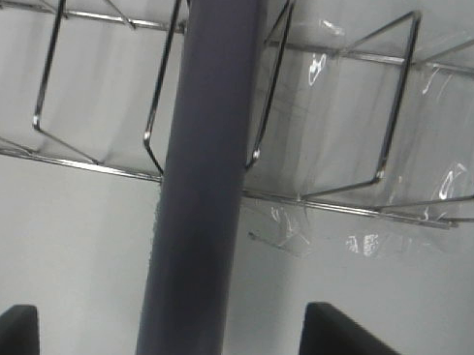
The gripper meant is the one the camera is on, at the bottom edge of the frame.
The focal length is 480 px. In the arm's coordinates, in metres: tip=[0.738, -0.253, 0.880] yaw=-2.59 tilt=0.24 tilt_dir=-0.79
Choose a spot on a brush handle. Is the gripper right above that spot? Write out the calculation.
Brush handle: pixel (198, 240)
Where the gripper would land: (174, 278)
Gap right in the picture ≈ 0.008 m
Gap up in the picture ≈ 0.014 m
Picture right, in the arm's axes = (cos(yaw), sin(yaw)) = (cos(-2.59), sin(-2.59)) = (-0.852, -0.524)
Picture up, in the arm's axes = (-sin(yaw), cos(yaw)) = (0.524, -0.852)
Move = gap right · picture right + gap up · picture up = 0.008 · (-0.852, -0.524) + 0.014 · (0.524, -0.852) = (0.001, -0.016) m
Goal = tip + move = (0.738, -0.253) + (0.001, -0.016) = (0.739, -0.269) m
Distance to move = √(0.001² + (-0.016)²) = 0.016 m
Lined up (within 0.02 m)? 0.016 < 0.02, so yes
